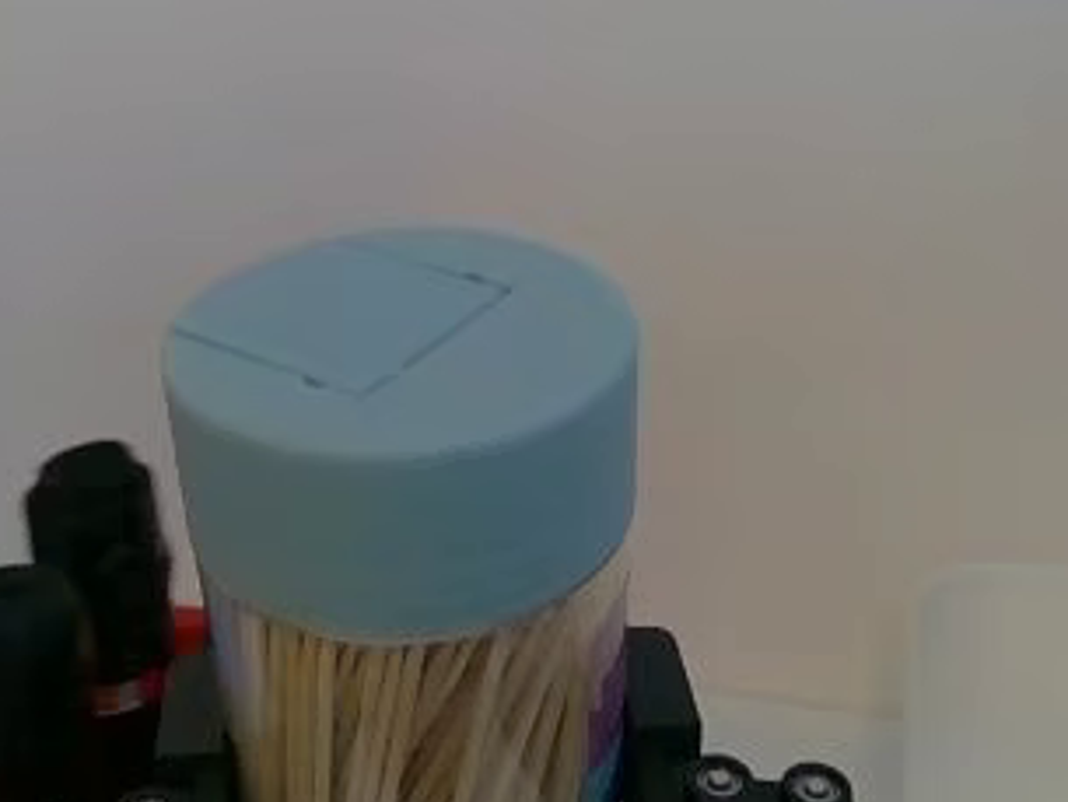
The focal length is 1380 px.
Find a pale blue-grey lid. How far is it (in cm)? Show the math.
Location: (404, 404)
Edge pixels: (173, 434), (635, 434)
Size in pixels = 635 - 173 = 462 px
Real size ≈ 4.2 cm
Depth = focal length * real size / size in pixels = 1380 * 4.2 / 462 = 12.5 cm
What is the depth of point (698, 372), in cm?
49.8
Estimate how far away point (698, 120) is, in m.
0.466
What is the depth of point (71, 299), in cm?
58.4
